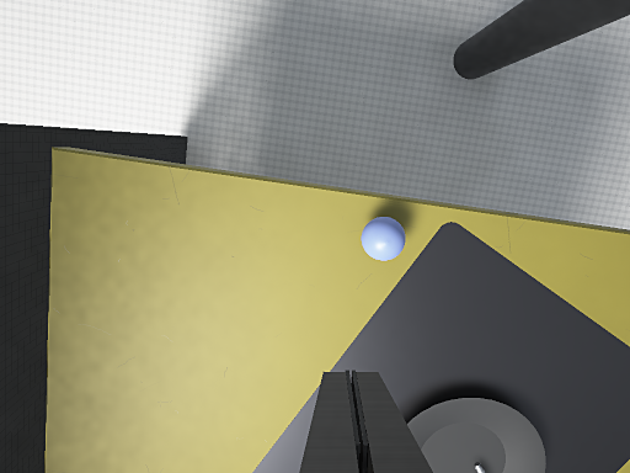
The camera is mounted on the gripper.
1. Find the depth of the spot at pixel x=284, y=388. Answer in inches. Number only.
17.1
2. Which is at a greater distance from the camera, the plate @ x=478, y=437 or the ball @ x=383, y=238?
plate
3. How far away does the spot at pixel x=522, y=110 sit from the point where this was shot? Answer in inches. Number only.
41.9
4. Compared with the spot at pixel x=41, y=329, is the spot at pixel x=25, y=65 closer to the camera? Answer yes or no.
no
